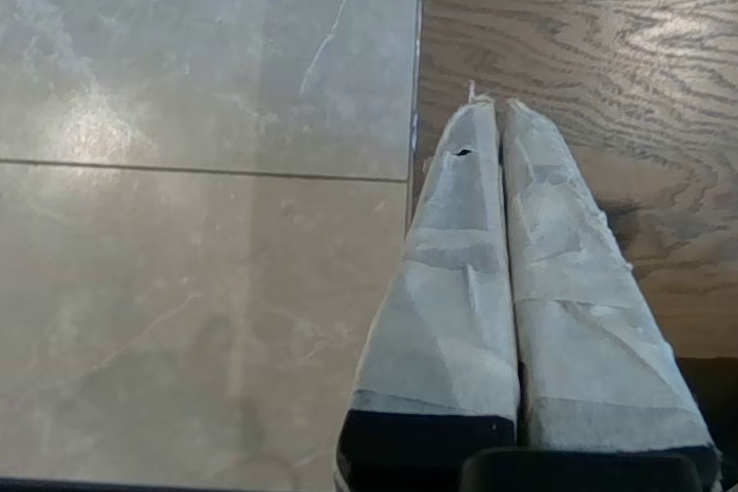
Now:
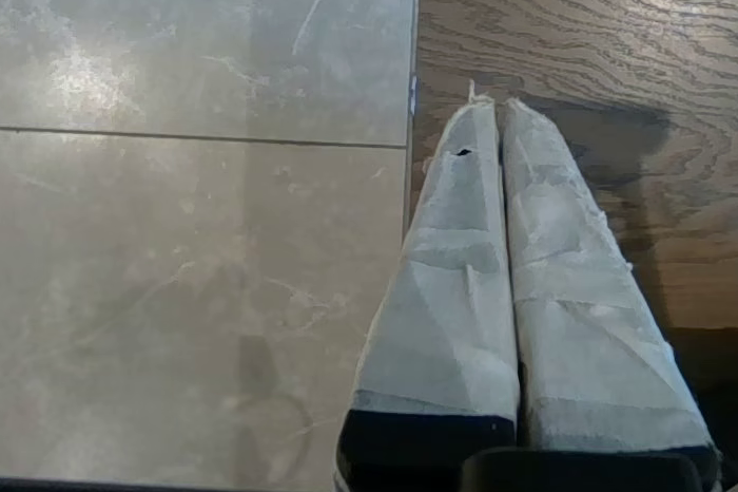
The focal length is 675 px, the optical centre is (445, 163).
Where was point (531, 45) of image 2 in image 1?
[526, 85]
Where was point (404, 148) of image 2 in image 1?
[405, 182]
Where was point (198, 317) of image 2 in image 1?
[203, 346]
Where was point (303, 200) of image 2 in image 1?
[307, 231]
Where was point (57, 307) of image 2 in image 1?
[65, 336]
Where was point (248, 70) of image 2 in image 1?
[257, 107]
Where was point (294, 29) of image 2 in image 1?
[302, 69]
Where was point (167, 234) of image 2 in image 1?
[175, 265]
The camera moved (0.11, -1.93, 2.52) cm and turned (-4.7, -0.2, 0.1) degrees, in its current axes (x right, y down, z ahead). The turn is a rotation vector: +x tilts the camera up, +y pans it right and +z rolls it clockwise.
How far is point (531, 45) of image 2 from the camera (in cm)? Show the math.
In image 1: (526, 85)
Lens distortion: small
With the camera's turn undone = (526, 85) rotated by (4.7, 0.2, -0.1) degrees = (529, 28)
Parallax in y = 28 - 45 = -17 px
Pixels from centre = 28 - 163 = -135 px
Depth = (focal length × move down - pixels from centre × move ahead) / parallax = (675 × (-1.93) - (-135) × 2.52) / (-17) = (-1302.75 - (-340.2)) / (-17) = -962.55 / (-17) = 56.6 cm
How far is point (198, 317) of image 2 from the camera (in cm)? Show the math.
In image 1: (203, 346)
Lens distortion: small
With the camera's turn undone = (203, 346) rotated by (4.7, 0.2, -0.1) degrees = (210, 288)
Parallax in y = 288 - 317 = -29 px
Pixels from centre = 288 - 163 = 125 px
Depth = (focal length × move down - pixels from centre × move ahead) / parallax = (675 × (-1.93) - 125 × 2.52) / (-29) = (-1302.75 - 315) / (-29) = -1617.75 / (-29) = 55.8 cm
